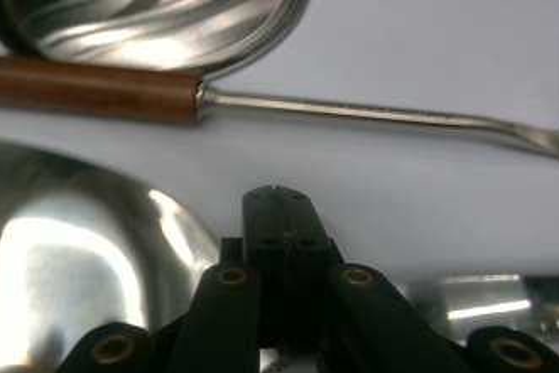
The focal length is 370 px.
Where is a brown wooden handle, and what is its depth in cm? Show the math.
Location: (14, 80)
Edges: (35, 106), (40, 57)
Apparent span = sqrt((40 - 35)^2 + (106 - 57)^2) = 49 px
Physical span: about 1.7 cm
Depth = focal length * physical span / apparent span = 370 * 1.7 / 49 = 12.8 cm
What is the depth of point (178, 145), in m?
0.130
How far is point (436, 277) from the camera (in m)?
0.101
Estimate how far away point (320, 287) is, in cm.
7.8
